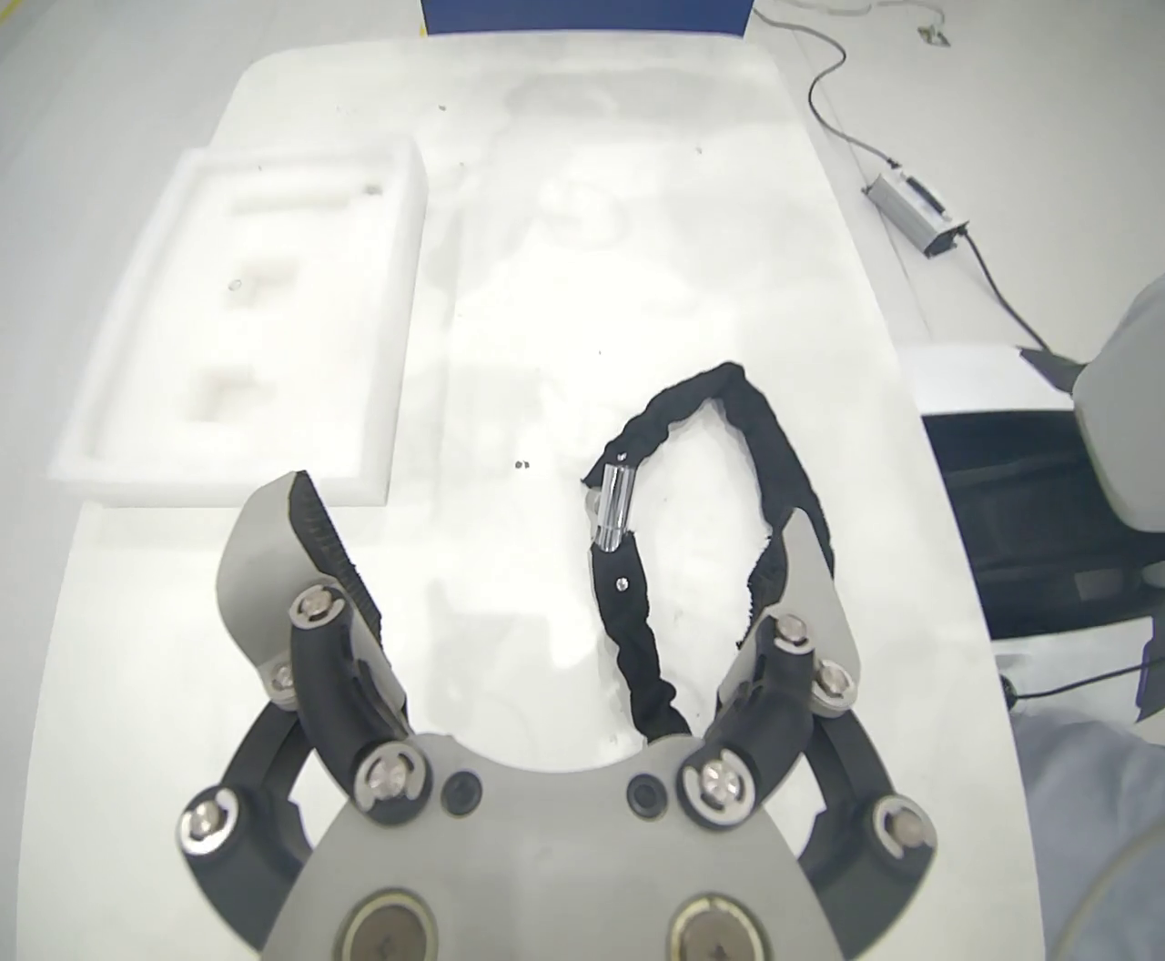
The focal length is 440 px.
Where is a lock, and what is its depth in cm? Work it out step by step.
Position in the image: (616, 501)
Edges: (607, 552), (619, 462)
Size in pixels = √((619 - 607)² + (552 - 462)²) = 91 px
Physical size ≈ 5.1 cm
Distance from the camera = focal length · physical size / size in pixels = 440 · 5.1 / 91 = 24.7 cm
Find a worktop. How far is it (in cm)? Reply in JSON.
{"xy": [654, 237], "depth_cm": 36.1}
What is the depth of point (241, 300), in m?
0.296
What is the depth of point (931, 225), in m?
1.121
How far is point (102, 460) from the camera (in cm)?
24.7
